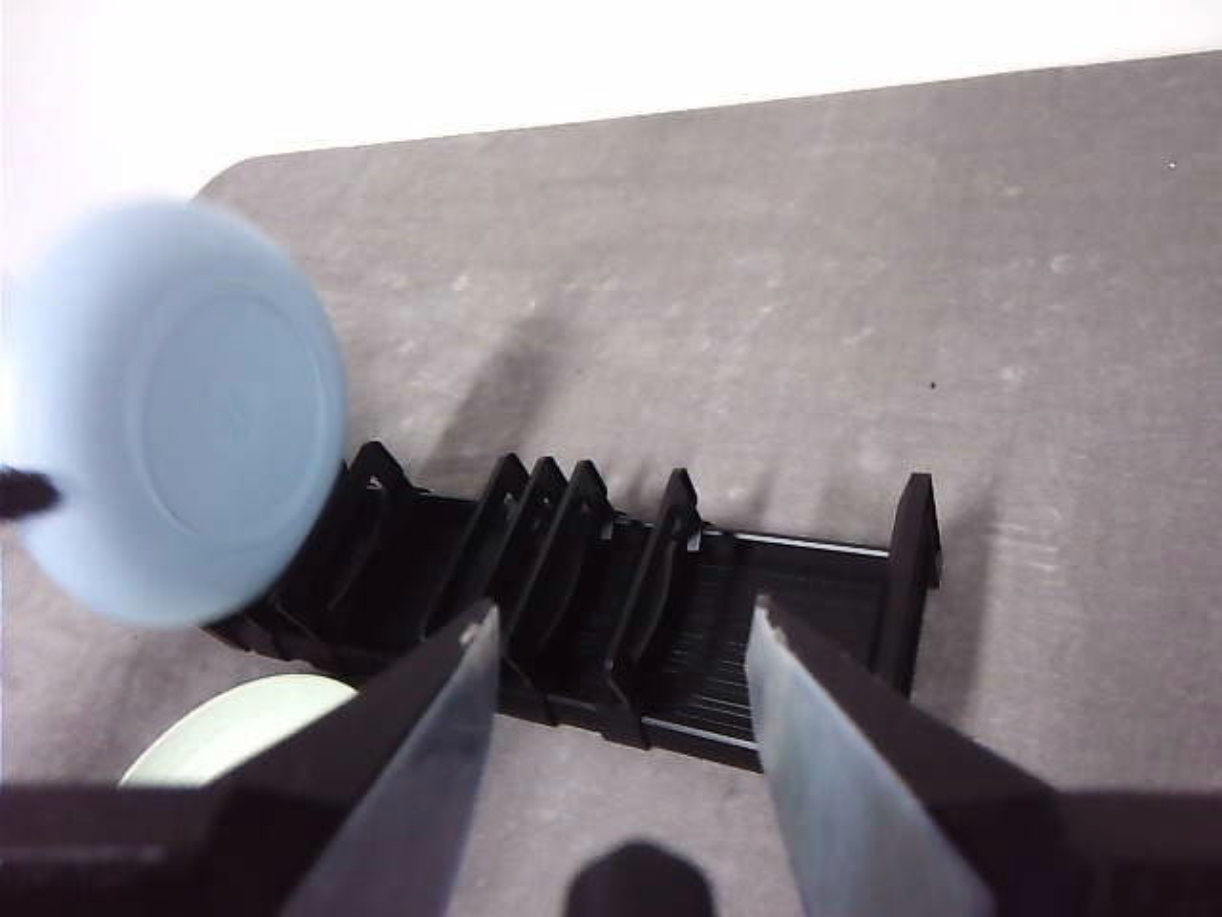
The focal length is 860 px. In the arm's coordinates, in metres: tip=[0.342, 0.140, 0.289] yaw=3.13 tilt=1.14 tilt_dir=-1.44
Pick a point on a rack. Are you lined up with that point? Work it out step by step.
Rack: at (631, 595)
Spot straight below the gripper: below the image
Gap right in the image ~ -0.053 m
Gap up in the image ~ 0.133 m
Image right, in the arm's axes = (cos(yaw), sin(yaw)) = (cos(3.13), sin(3.13)) = (-1.000, 0.012)
Image up, in the arm's axes = (-sin(yaw), cos(yaw)) = (-0.012, -1.000)
Move = gap right * image right + gap up * image up = -0.053 * (-1.000, 0.012) + 0.133 * (-0.012, -1.000) = (0.051, -0.134) m
Target = tip + move = (0.342, 0.140) + (0.051, -0.134) = (0.393, 0.006) m
Distance to move = sqrt(0.051**2 + (-0.134)**2) = 0.143 m
Lined up (within 0.02 m)? 0.143 >= 0.02, so no
